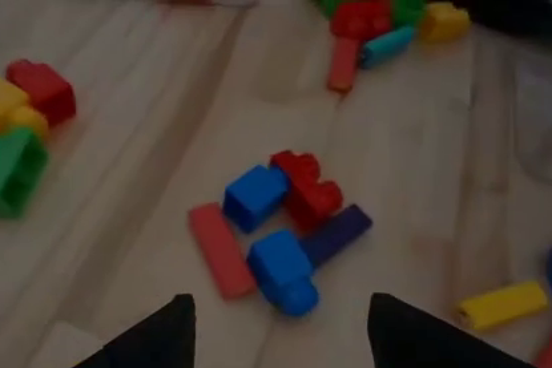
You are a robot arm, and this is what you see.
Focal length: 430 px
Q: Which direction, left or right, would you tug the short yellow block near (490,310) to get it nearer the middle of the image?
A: Left
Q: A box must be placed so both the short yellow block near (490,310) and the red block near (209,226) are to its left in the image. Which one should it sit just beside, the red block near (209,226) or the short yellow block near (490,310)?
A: The short yellow block
